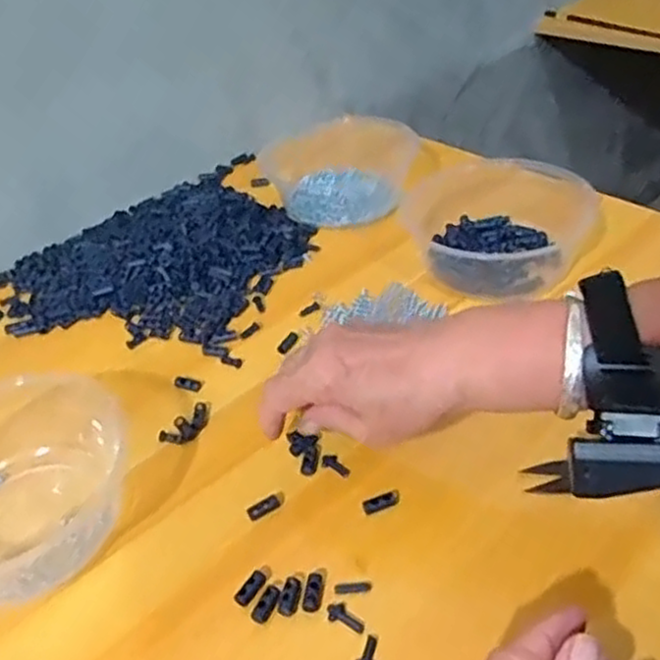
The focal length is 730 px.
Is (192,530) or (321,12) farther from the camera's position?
(321,12)

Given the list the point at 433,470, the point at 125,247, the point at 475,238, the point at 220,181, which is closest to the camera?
the point at 433,470

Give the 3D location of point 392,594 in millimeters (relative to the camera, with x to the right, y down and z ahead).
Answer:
(30, 130, 371)

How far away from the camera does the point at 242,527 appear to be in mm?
408

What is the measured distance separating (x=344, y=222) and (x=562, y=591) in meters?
0.35

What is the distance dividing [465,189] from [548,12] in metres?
0.49

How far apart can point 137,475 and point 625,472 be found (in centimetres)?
27.2

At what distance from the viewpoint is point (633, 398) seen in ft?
1.11

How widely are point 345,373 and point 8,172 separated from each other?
41.9cm

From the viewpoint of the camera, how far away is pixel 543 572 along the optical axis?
14.56 inches

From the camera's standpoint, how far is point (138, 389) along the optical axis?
50.3 centimetres

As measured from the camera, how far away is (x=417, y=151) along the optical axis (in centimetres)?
69.7

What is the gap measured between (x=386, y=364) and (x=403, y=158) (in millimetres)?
371

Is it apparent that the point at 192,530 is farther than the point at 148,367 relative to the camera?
No

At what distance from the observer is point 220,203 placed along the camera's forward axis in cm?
67.2

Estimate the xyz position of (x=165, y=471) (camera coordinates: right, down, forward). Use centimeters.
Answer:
(-9.9, 8.5, 44.5)

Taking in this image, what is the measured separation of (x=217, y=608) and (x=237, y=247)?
31.4 centimetres

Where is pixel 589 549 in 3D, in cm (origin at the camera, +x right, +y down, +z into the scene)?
(12.9, 10.9, 37.6)

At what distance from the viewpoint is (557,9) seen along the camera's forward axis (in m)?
0.95

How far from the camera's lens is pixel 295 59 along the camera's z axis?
69.9cm

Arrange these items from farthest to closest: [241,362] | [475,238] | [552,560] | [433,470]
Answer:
[475,238], [241,362], [433,470], [552,560]

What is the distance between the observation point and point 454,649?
348 millimetres

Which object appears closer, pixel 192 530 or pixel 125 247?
pixel 192 530
